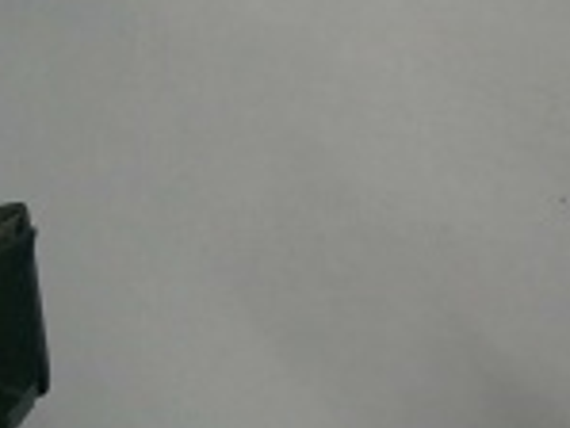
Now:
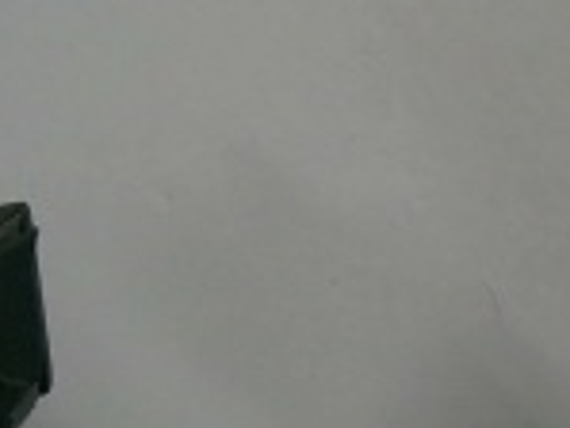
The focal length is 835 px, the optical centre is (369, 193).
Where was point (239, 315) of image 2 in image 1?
out of view
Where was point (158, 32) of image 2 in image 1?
[216, 267]
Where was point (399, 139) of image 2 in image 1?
[461, 400]
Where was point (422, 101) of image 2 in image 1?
[485, 356]
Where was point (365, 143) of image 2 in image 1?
[425, 403]
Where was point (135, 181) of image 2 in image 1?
out of view
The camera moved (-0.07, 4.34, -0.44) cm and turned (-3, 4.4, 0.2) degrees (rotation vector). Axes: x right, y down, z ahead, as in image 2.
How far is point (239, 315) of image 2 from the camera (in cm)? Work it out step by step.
In image 1: out of view, so can't triangulate
Estimated depth ≈ 15.7 cm
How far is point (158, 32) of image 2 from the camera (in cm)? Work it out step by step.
In image 1: (216, 267)
Lens distortion: small
Without the rotation = (216, 267) rotated by (3, -4.4, -0.2) degrees = (149, 225)
Disparity in y = 225 - 32 = 193 px
Pixels from centre = 225 - 193 = 32 px
Depth = (focal length × move down - pixels from centre × move ahead) / disparity = (835 × 4.34 - 32 × (-0.44)) / 193 = (3623.9 - (-14.08)) / 193 = 3637.98 / 193 = 18.8 cm
